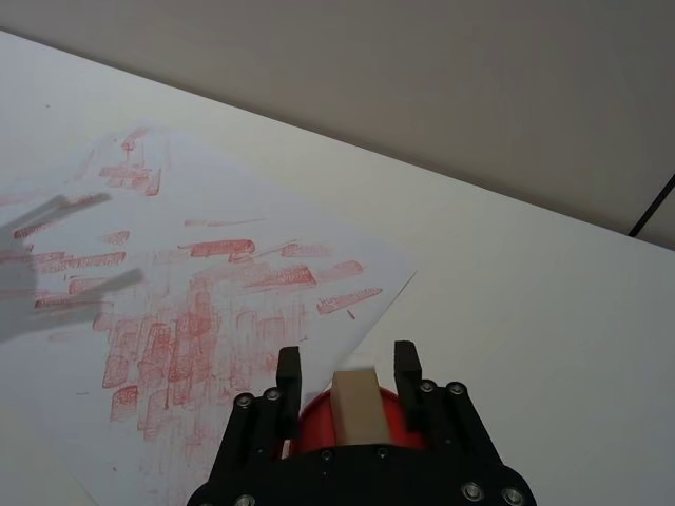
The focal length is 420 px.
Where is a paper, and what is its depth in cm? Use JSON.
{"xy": [197, 268], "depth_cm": 26.8}
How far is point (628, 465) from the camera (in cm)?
19.1
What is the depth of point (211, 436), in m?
0.20
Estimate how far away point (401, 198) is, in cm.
30.8
